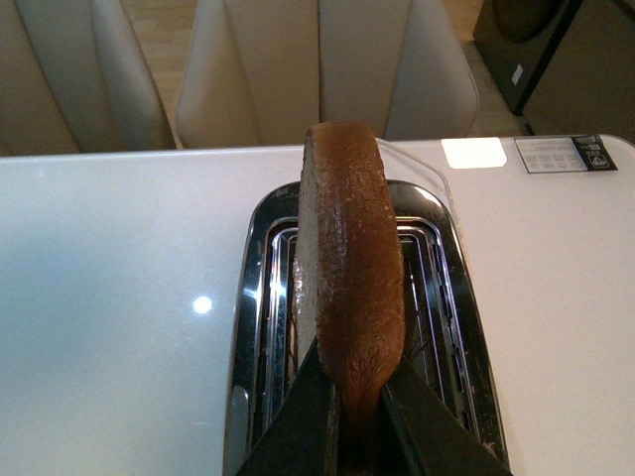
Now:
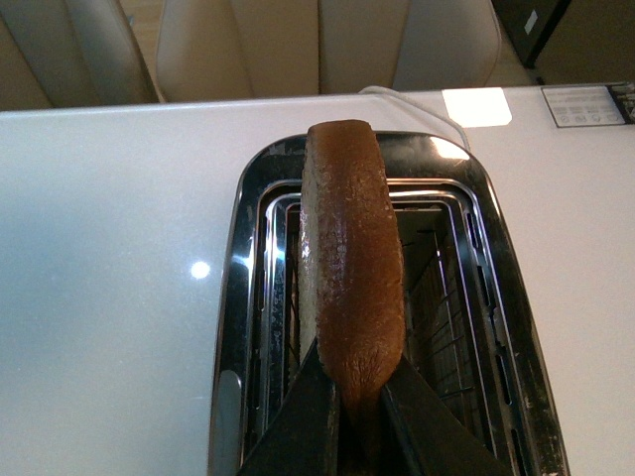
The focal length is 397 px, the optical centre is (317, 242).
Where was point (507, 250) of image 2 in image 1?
[463, 273]
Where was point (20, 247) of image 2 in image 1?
[52, 275]
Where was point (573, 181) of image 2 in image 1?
[544, 220]
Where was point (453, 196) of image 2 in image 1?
[421, 231]
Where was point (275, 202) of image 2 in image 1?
[280, 235]
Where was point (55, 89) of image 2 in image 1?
[83, 136]
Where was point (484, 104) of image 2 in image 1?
[464, 152]
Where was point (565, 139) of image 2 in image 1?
[535, 183]
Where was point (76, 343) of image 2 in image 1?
[100, 360]
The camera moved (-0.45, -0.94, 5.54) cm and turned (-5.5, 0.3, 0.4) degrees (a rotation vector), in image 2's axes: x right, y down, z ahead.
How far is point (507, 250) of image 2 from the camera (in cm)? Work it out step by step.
In image 1: (463, 273)
Lens distortion: small
With the camera's turn undone = (463, 273) rotated by (5.5, -0.3, -0.4) degrees = (460, 234)
Disparity in x = 460 - 507 = -47 px
Pixels from centre = 460 - 317 = 143 px
Depth = (focal length × move right - pixels from centre × move ahead) / disparity = (397 × (-0.45) - 143 × 5.54) / (-47) = (-178.65 - 792.22) / (-47) = -970.87 / (-47) = 20.7 cm
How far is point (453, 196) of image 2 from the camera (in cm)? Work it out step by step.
In image 1: (421, 231)
Lens distortion: small
With the camera's turn undone = (421, 231) rotated by (5.5, -0.3, -0.4) degrees = (419, 192)
Disparity in x = 419 - 453 = -34 px
Pixels from centre = 419 - 317 = 102 px
Depth = (focal length × move right - pixels from centre × move ahead) / disparity = (397 × (-0.45) - 102 × 5.54) / (-34) = (-178.65 - 565.08) / (-34) = -743.73 / (-34) = 21.9 cm
